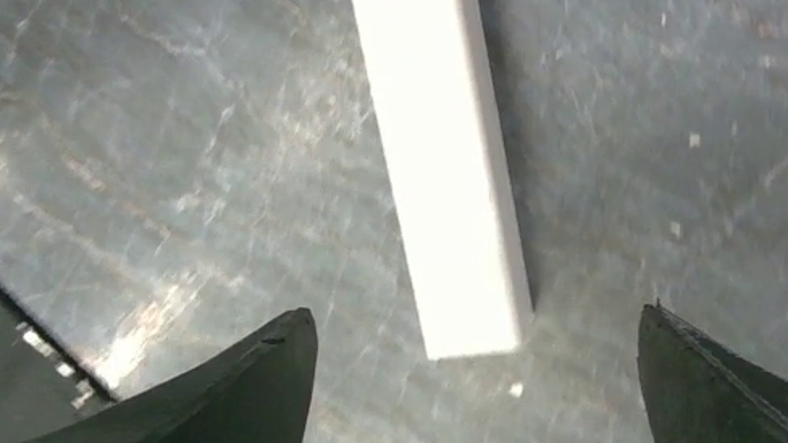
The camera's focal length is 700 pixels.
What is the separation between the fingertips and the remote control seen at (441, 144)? 5.8 centimetres
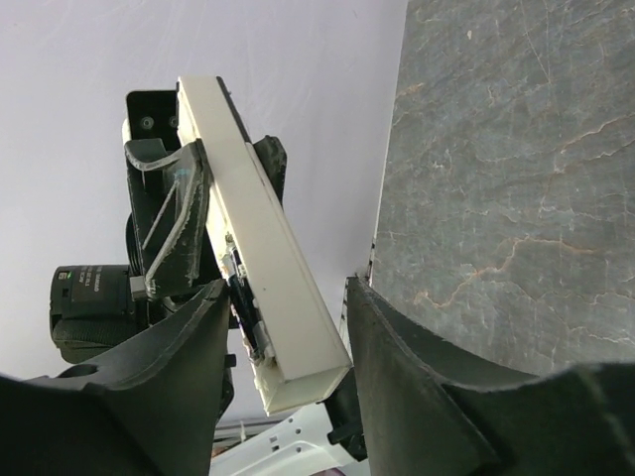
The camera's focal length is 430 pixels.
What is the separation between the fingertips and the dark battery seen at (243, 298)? 1.7 centimetres
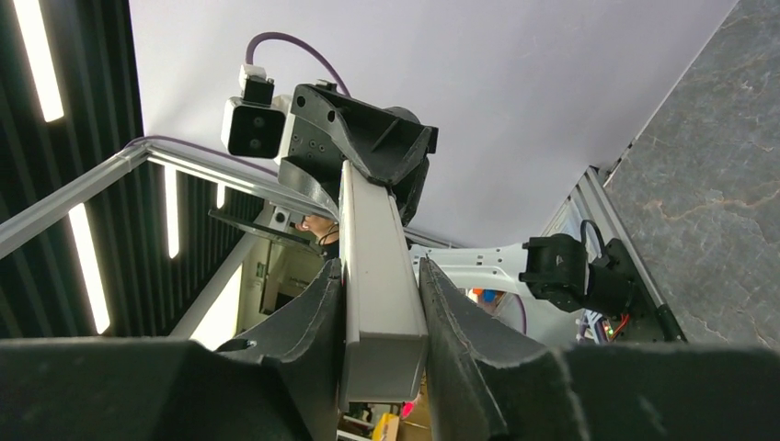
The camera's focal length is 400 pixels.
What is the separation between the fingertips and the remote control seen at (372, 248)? 0.8 centimetres
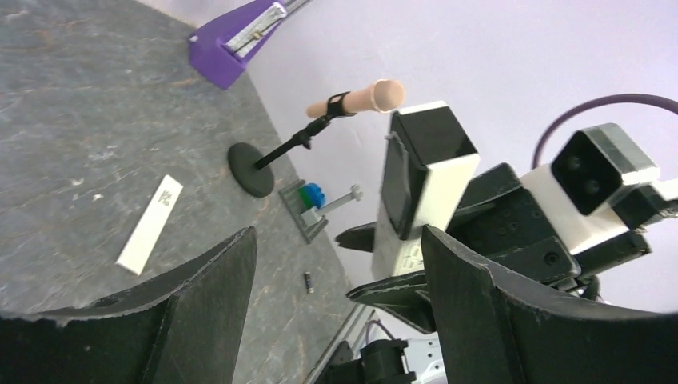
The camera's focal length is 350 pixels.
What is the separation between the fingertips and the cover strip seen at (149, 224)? 36.2 centimetres
